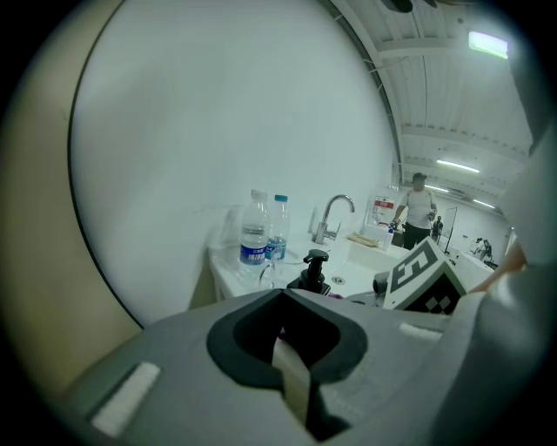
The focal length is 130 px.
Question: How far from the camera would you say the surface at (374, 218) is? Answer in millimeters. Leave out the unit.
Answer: 1244

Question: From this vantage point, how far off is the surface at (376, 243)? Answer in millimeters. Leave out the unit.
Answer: 771

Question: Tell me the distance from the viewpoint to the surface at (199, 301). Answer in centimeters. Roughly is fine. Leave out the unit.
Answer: 37

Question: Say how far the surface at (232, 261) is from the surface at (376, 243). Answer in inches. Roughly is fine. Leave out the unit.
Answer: 35

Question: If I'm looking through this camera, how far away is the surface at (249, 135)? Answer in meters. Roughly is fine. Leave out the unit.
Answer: 0.35

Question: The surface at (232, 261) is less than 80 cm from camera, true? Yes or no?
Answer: yes

